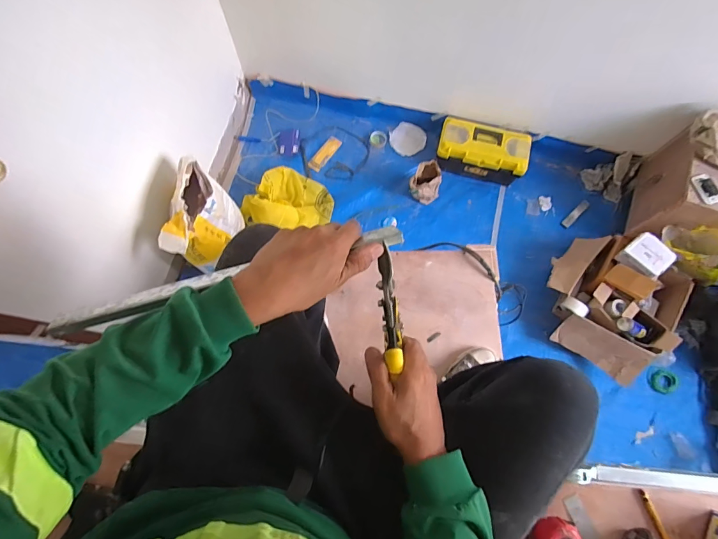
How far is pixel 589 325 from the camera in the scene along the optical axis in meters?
1.429

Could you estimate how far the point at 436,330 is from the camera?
1004 mm

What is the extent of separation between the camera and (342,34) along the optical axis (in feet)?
5.320

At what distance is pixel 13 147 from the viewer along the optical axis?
3.078 ft

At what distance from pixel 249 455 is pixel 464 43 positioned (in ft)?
5.822

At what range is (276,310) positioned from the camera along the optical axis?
379 mm

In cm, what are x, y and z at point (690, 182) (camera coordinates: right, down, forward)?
(119.6, -31.3, 135.7)

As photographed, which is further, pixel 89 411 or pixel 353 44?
pixel 353 44

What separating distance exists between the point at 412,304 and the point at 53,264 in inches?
40.65

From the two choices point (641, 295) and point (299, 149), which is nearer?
point (641, 295)

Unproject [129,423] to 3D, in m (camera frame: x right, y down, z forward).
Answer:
(-0.209, 0.141, 0.344)

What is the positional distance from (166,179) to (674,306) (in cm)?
195.8

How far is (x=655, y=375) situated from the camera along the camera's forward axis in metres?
1.501

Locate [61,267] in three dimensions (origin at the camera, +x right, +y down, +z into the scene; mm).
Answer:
(-877, -7, 1109)

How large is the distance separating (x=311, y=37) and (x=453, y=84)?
65.5cm

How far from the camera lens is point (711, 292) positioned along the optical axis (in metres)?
1.499

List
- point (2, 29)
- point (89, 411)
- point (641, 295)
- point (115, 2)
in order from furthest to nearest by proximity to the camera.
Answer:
point (641, 295), point (115, 2), point (2, 29), point (89, 411)

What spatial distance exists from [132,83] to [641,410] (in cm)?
224.7

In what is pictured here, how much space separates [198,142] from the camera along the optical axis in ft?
5.234

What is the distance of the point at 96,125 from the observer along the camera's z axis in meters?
1.171

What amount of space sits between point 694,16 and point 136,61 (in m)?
1.938

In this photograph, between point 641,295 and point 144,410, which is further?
point 641,295

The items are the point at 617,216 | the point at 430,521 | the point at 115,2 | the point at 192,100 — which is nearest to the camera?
the point at 430,521
